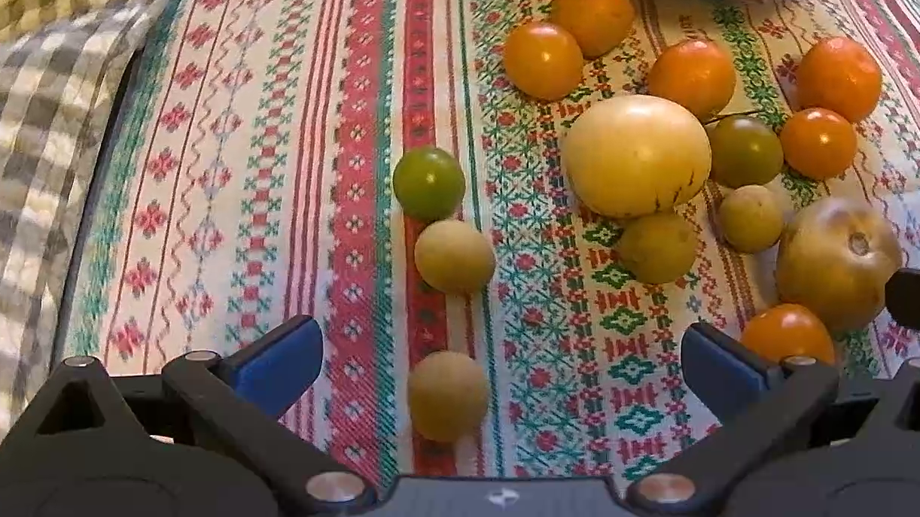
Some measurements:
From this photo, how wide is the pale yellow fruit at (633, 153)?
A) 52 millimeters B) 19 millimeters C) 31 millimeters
A) 52 millimeters
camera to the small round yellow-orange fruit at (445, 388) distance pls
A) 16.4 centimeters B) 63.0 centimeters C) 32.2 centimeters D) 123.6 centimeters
A) 16.4 centimeters
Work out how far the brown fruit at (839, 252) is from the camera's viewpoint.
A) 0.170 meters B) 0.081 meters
A) 0.170 meters
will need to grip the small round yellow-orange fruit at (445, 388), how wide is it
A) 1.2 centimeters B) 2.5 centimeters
B) 2.5 centimeters
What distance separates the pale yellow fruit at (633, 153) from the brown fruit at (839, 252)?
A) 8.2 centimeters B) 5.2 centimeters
A) 8.2 centimeters
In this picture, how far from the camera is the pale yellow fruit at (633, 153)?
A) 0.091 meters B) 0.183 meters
B) 0.183 meters
